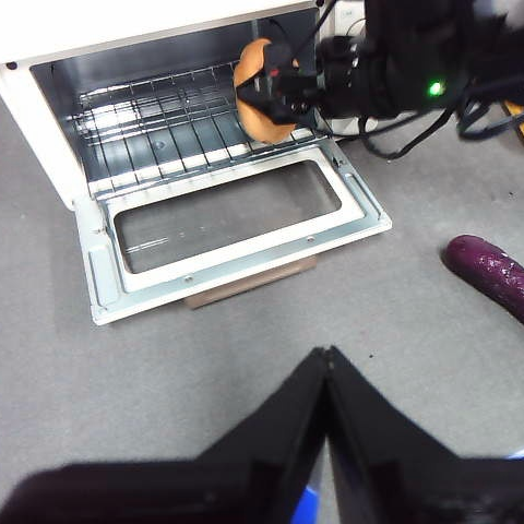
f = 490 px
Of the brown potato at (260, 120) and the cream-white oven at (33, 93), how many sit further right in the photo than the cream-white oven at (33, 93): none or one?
one

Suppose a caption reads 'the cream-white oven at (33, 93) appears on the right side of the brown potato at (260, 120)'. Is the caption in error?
yes

